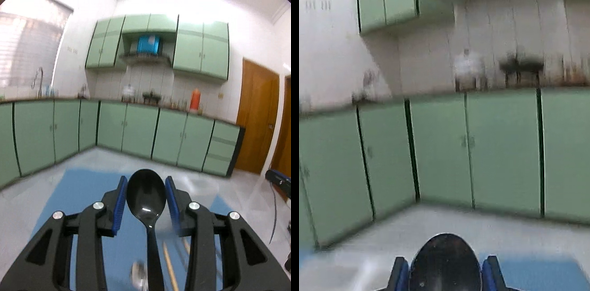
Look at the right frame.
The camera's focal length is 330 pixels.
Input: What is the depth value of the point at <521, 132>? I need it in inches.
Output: Around 69.2 in
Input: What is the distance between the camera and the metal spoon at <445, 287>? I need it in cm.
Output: Around 10.5 cm
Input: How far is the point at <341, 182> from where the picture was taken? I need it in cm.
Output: Around 177.3 cm
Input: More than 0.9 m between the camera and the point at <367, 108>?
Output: Yes
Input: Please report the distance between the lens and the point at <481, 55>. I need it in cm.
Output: Around 240.7 cm
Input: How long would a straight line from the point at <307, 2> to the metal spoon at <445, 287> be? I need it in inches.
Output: Around 98.6 in
